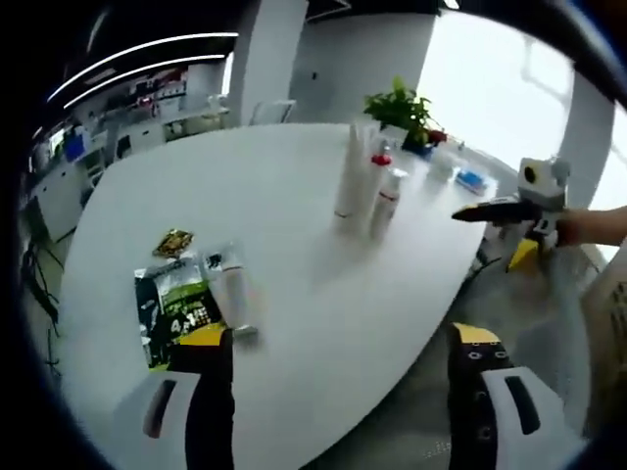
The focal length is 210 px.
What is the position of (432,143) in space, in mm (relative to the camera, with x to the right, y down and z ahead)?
(583, -577, 1033)

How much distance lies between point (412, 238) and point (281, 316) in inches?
11.22

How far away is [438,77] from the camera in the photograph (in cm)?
156.0

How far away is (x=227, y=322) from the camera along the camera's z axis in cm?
19.3

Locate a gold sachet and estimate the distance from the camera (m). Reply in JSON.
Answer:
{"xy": [173, 241], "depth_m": 0.264}

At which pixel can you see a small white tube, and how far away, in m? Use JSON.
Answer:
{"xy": [231, 299], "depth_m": 0.200}

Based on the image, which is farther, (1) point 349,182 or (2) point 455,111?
(2) point 455,111

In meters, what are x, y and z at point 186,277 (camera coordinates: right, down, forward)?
(-0.196, 0.049, 0.223)

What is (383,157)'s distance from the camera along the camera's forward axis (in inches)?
12.21

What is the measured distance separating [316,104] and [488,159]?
2.480 m

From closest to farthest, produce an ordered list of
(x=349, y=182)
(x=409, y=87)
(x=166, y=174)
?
(x=349, y=182), (x=166, y=174), (x=409, y=87)

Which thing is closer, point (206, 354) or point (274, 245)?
point (206, 354)

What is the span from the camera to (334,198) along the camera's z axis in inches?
17.56

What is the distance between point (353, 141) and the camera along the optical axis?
0.257 m

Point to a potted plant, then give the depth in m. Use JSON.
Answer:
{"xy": [400, 108], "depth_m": 0.862}

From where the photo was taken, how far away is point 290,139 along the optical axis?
0.799 meters

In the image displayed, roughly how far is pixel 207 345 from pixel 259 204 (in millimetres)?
341

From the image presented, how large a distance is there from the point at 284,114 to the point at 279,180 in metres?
1.144

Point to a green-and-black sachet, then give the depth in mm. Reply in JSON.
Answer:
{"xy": [176, 315], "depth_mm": 179}

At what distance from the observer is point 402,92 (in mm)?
839

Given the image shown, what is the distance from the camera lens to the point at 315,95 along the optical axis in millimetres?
2593
